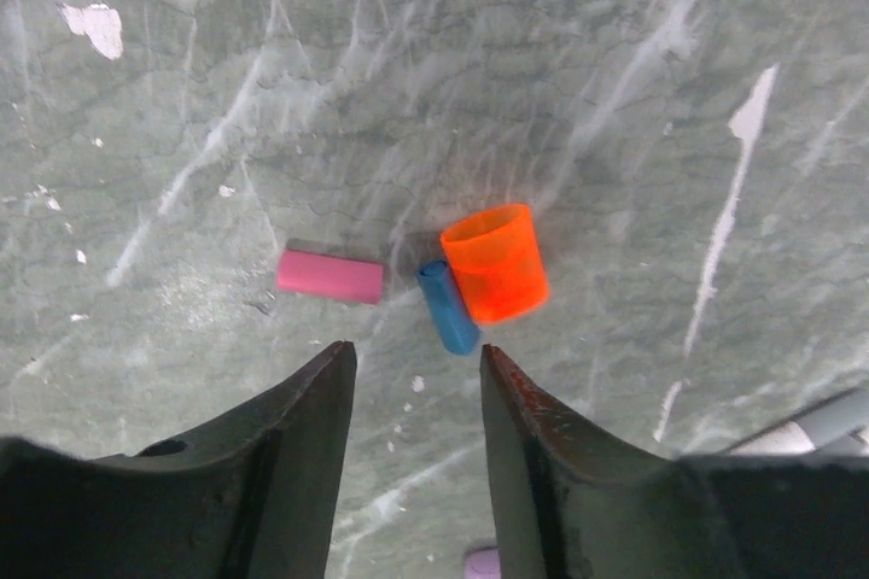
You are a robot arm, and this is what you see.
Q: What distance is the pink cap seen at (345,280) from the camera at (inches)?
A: Around 6.1 in.
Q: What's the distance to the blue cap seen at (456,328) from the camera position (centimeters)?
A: I'd say 16.3 cm.
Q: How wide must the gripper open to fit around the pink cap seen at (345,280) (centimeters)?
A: Maybe 1.2 cm.
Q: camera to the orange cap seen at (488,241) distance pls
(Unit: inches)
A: It's 5.8 in away.
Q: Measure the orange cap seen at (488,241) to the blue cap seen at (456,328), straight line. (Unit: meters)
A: Roughly 0.032 m in a straight line.
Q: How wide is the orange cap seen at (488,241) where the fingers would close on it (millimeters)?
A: Probably around 26 mm.
